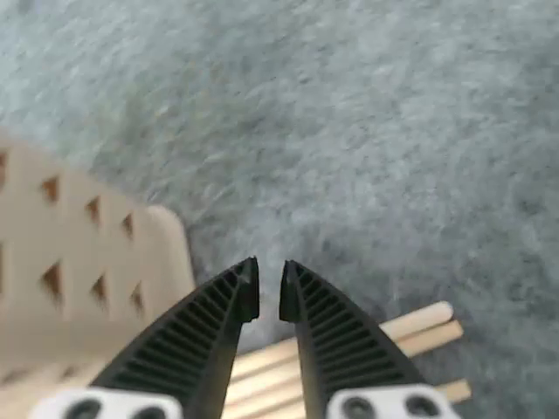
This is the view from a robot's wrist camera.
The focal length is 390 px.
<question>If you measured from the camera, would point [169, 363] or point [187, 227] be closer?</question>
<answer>point [169, 363]</answer>
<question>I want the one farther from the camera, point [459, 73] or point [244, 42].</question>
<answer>point [244, 42]</answer>
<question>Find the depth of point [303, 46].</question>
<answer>18.2 cm</answer>
